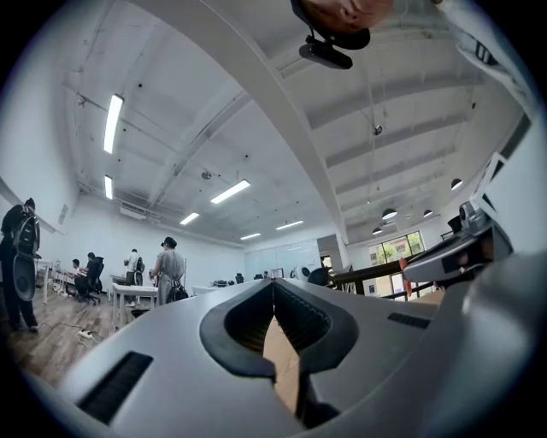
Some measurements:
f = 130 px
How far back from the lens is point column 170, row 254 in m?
Point column 170, row 254 sits about 1.64 m away.
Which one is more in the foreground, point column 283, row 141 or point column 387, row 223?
It's point column 283, row 141.
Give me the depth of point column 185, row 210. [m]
That's 4.69 m.
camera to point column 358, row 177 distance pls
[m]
Roughly 4.06 m from the viewpoint.
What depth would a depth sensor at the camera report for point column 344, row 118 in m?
That's 2.23 m.
